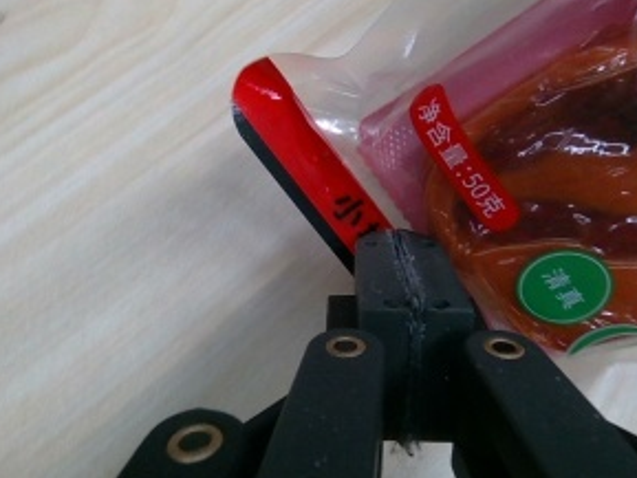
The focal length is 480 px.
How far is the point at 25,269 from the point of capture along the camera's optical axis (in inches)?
5.09

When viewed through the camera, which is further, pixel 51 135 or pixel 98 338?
pixel 51 135

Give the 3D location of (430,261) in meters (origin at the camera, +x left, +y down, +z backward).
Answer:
(-0.021, 0.004, -0.088)

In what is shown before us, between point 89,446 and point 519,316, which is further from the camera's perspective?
point 89,446

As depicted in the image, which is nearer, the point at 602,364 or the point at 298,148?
the point at 298,148

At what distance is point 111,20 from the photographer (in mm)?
161

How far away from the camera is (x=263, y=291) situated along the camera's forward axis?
0.13 m

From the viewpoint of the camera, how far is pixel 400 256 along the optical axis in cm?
9.0

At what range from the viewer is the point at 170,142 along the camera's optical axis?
146mm

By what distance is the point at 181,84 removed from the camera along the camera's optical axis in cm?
15.4

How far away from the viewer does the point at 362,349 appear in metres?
0.07

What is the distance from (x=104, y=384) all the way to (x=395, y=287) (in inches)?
3.18

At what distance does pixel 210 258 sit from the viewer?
133 mm

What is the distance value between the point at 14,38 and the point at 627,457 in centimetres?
18.8

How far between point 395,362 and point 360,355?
0.01 meters

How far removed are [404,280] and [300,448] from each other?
38mm

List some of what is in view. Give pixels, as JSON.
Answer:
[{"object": "red snack packet", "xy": [591, 183]}]

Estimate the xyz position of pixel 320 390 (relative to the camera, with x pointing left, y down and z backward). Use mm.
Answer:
(0, 20, -62)
